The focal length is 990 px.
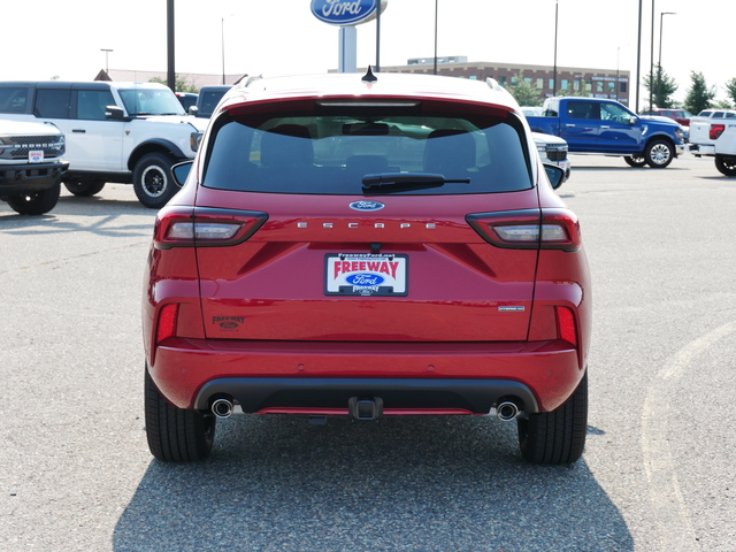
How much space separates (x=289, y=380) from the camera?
3779 mm

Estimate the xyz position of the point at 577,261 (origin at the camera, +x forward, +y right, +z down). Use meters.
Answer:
(3.93, 0.83, -0.06)

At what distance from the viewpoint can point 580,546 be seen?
11.8 ft

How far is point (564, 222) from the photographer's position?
3844 mm

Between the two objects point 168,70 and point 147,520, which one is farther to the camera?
point 168,70

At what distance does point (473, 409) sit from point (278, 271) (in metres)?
0.92

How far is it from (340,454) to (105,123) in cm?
1369

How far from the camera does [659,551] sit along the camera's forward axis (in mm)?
3561

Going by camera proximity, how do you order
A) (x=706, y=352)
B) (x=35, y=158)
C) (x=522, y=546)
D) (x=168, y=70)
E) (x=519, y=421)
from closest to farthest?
(x=522, y=546) → (x=519, y=421) → (x=706, y=352) → (x=35, y=158) → (x=168, y=70)

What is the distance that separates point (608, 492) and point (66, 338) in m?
4.33

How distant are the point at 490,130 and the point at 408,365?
41.4 inches

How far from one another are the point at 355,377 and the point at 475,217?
0.76 m

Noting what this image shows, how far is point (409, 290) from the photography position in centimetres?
378

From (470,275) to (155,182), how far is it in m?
14.0

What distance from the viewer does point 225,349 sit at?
12.5ft

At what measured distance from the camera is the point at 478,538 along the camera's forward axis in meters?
3.65

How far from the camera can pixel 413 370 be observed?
3754 mm

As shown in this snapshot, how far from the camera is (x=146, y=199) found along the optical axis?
56.0 feet

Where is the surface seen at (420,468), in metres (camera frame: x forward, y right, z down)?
(4.46, 0.23, 0.86)

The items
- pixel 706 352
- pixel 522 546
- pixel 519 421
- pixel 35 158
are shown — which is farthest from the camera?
pixel 35 158

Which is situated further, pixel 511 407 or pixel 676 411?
pixel 676 411

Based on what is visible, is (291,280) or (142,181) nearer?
(291,280)

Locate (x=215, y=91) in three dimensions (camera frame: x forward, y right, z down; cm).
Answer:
(2502, -384, -465)
